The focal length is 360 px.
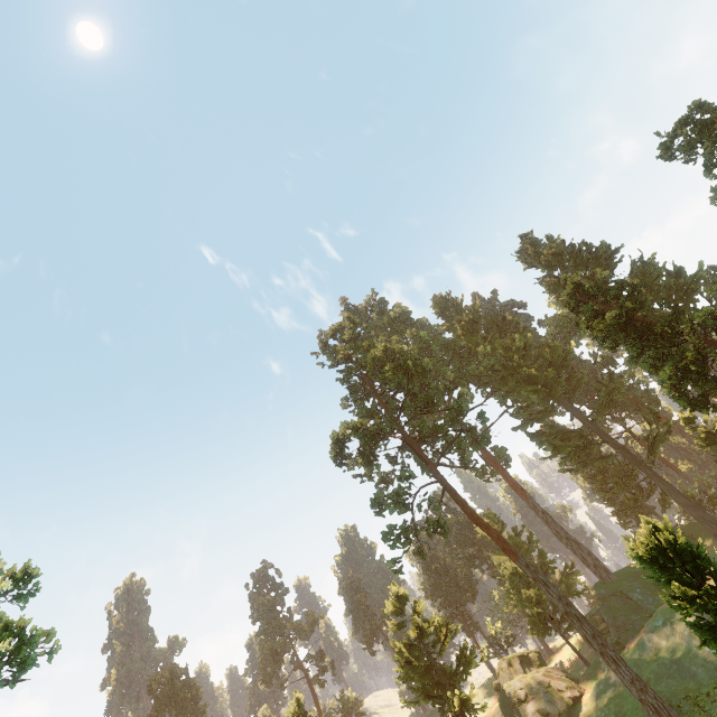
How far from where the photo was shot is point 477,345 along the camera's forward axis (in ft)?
196

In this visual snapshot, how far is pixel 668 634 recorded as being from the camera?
1144 inches

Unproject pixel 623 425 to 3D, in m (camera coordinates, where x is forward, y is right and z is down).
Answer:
(55.69, 41.16, 10.35)

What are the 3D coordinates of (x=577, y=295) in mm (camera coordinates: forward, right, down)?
(31578, 19292, -5576)

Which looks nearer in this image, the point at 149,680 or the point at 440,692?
the point at 440,692

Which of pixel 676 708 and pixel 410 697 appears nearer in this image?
pixel 676 708

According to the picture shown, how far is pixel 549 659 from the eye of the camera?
5262 cm

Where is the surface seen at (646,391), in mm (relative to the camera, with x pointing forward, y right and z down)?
(57969, 46647, 5344)

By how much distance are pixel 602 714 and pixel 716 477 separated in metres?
44.4

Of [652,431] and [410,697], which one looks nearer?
[652,431]

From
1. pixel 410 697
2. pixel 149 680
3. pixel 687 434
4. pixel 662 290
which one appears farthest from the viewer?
pixel 410 697

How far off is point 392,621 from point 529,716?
43.7 feet

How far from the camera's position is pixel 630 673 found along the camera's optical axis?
2472 cm

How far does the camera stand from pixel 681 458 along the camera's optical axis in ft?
219

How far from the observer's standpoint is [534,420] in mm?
52781

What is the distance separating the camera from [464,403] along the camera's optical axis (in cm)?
3706

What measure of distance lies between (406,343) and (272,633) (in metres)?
57.1

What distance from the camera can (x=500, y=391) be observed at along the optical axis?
55156 millimetres

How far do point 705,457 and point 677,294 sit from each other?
141ft

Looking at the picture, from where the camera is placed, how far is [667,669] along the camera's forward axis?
27.1m

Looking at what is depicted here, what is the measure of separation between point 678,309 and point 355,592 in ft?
234

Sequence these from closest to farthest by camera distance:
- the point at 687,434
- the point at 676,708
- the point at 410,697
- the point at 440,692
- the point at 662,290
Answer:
the point at 676,708
the point at 440,692
the point at 662,290
the point at 687,434
the point at 410,697

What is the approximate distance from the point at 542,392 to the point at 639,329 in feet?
80.4
